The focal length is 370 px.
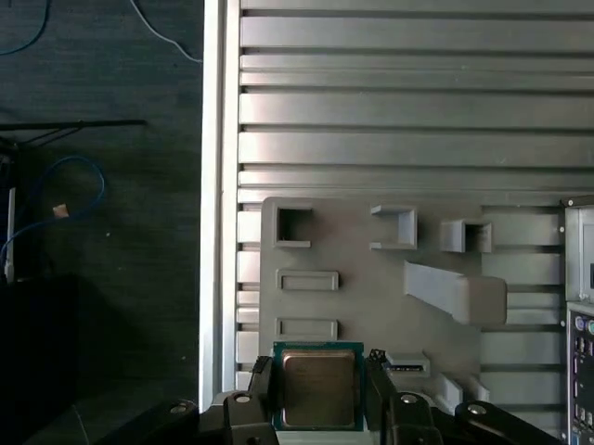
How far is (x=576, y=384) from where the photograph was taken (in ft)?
1.130

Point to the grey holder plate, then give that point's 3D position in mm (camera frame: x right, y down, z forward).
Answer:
(371, 297), at (74, 68, 360)

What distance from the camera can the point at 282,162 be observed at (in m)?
0.371

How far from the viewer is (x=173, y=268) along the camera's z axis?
121.7 centimetres

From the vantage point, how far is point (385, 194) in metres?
0.370

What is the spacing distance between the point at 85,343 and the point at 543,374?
1294mm

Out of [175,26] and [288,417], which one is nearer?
[288,417]

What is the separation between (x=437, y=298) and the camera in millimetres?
283

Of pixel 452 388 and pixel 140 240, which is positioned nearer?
pixel 452 388

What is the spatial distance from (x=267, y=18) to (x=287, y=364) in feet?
1.160

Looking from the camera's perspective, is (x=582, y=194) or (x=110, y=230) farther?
(x=110, y=230)

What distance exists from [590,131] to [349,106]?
0.815 ft

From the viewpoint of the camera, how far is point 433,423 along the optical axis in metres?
0.109

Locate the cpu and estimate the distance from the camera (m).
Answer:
(321,387), 0.149 m

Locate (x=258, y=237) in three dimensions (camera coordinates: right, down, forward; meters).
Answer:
(-0.037, 0.010, 0.368)

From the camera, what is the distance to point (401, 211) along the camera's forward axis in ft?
1.101

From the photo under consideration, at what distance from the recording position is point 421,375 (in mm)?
336

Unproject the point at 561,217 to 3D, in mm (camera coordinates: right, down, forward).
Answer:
(269, -10, 368)

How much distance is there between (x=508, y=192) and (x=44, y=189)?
1.381 m
